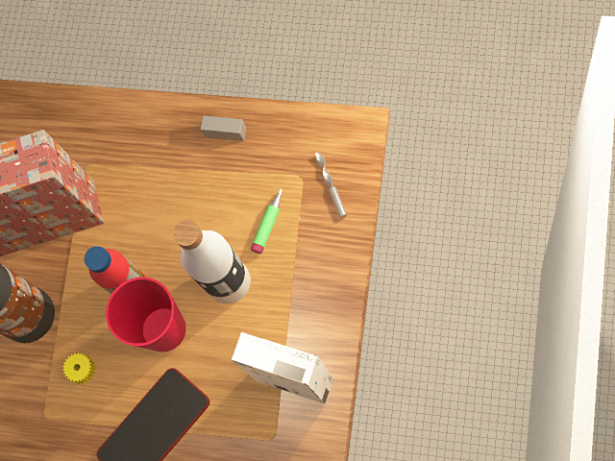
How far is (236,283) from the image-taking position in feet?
4.69

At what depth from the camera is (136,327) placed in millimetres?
1469

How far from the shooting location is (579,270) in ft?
3.96

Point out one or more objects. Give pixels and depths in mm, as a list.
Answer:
- block [223,128]: 1526 mm

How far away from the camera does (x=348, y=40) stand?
8.159 feet

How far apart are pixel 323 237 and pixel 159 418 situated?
31.3 cm

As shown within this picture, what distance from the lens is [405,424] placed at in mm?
2240

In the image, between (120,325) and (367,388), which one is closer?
(120,325)

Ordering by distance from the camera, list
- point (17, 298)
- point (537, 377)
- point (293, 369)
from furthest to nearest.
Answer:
point (537, 377) → point (17, 298) → point (293, 369)

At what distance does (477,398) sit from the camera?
2.23m

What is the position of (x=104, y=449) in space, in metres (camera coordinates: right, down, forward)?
(-0.258, 0.278, 1.447)

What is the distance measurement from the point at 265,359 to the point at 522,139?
4.039ft

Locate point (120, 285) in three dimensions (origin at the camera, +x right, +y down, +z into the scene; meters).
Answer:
(-0.228, 0.067, 1.393)

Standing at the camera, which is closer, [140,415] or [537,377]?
[140,415]

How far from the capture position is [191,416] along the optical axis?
1443mm

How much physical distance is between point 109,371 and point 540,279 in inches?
42.44

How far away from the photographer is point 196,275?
53.23 inches

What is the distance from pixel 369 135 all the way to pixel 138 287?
37.0 cm
